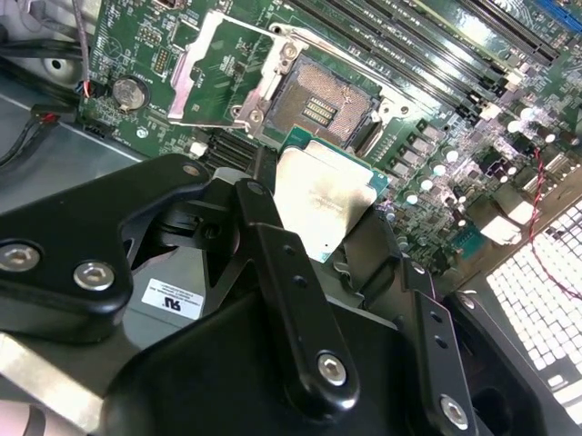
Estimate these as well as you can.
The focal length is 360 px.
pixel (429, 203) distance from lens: 10.7 inches
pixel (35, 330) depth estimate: 2.2 inches
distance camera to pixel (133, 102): 9.2 inches
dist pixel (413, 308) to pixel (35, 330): 3.2 inches
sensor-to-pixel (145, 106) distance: 9.4 inches
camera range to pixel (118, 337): 2.5 inches
